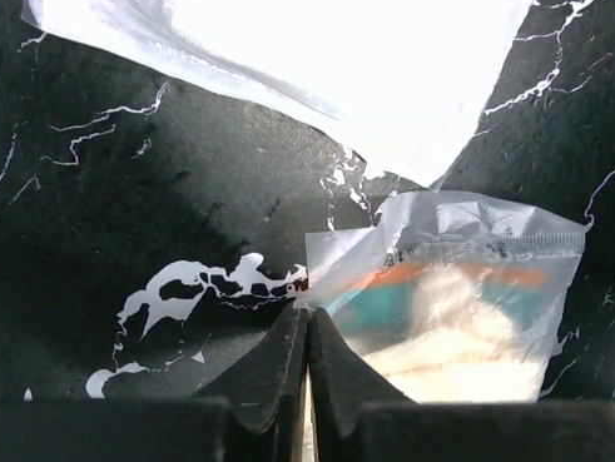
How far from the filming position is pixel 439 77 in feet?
0.423

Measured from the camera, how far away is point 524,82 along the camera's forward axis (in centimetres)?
14.6

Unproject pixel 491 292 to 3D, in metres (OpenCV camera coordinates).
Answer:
(0.060, 0.020, 0.159)

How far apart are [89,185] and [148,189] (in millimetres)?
13

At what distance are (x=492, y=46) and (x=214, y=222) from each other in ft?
0.289

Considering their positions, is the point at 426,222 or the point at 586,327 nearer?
the point at 426,222

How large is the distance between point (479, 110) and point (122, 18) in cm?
9.4

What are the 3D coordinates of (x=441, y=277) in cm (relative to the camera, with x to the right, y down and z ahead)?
(4.2, 1.5, 15.3)

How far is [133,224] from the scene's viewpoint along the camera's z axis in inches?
4.90

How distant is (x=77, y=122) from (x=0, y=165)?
0.77 inches

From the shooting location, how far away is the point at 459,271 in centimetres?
15.4

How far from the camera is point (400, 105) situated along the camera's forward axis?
12.7 centimetres

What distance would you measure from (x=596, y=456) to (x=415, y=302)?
124mm

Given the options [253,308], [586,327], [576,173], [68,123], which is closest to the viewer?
[68,123]

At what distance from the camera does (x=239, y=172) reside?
0.422ft

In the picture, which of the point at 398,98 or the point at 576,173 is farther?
the point at 576,173

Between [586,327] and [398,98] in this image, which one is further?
[586,327]

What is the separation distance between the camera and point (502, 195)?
0.158m

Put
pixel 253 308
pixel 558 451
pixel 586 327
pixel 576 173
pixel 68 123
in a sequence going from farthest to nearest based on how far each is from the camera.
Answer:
pixel 586 327 > pixel 576 173 > pixel 253 308 > pixel 68 123 > pixel 558 451

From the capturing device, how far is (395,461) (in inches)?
1.19

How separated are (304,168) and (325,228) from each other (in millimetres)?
19

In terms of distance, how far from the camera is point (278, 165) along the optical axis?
13.1cm

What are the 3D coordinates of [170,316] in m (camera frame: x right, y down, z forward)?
(-0.038, 0.024, 0.136)
